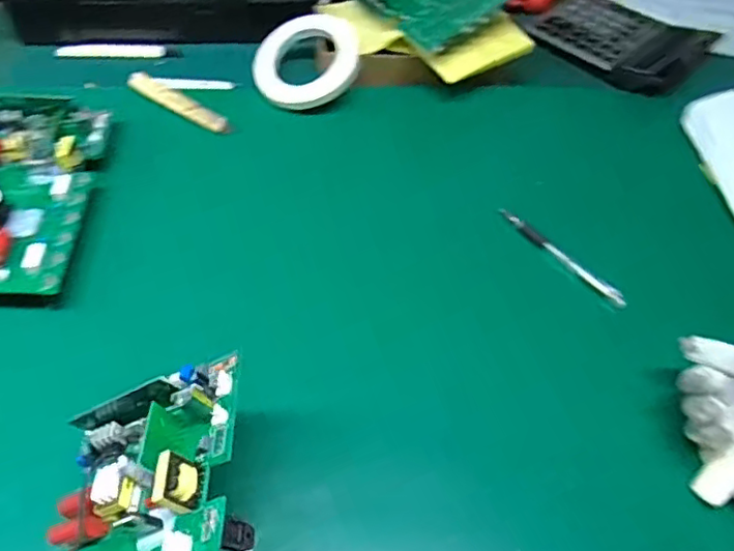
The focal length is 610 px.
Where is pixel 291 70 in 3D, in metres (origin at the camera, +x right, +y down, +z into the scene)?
(-0.090, -0.242, 0.714)

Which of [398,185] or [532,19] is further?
[532,19]

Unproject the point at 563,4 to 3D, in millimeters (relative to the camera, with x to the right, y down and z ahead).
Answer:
(266, -371, 861)

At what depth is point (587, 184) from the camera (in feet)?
2.638

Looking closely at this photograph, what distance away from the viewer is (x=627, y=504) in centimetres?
46.9

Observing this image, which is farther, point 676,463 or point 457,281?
point 457,281

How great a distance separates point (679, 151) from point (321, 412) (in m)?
0.477

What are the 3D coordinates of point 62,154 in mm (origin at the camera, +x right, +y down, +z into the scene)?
(-272, -108, 521)

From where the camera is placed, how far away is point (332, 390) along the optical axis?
1.924 ft

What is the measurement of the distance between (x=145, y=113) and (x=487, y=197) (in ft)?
1.194

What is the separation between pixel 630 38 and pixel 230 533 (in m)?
0.802

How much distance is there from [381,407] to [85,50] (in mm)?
531

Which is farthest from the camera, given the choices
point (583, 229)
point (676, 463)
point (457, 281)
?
point (583, 229)

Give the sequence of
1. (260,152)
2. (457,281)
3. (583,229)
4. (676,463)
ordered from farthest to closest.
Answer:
1. (583,229)
2. (260,152)
3. (457,281)
4. (676,463)

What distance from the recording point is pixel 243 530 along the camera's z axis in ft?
0.993

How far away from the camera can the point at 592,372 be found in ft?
1.643

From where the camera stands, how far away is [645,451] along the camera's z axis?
470mm

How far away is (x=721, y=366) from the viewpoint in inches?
18.16

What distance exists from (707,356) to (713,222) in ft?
0.785

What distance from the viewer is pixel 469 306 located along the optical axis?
577 millimetres

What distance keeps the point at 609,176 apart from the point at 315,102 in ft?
1.228

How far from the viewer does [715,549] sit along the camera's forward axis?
1.445 feet
